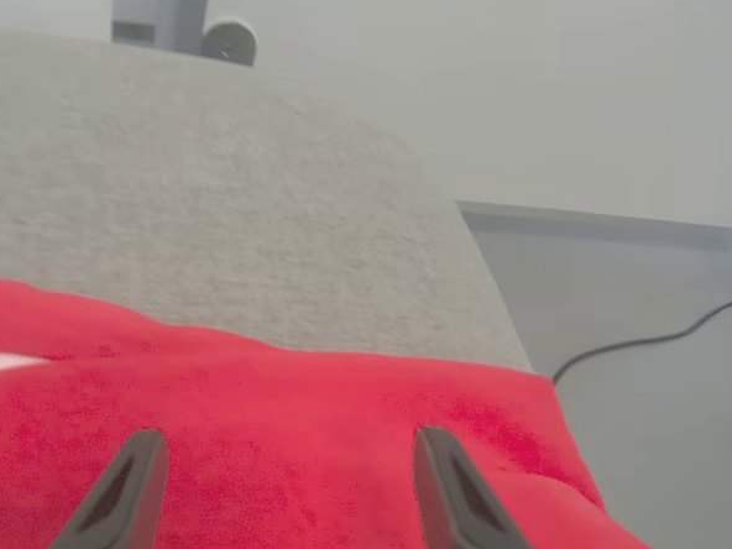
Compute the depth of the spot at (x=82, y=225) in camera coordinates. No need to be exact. 0.22 metres
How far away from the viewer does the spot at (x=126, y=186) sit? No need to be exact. 0.24 metres
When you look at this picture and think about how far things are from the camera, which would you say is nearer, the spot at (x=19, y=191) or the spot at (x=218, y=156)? The spot at (x=19, y=191)
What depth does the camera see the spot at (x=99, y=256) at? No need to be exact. 0.21 metres
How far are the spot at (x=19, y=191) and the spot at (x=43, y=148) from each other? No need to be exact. 0.03 metres
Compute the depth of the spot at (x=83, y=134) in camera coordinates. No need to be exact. 0.25 metres
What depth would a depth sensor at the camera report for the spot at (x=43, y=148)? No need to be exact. 0.24 metres
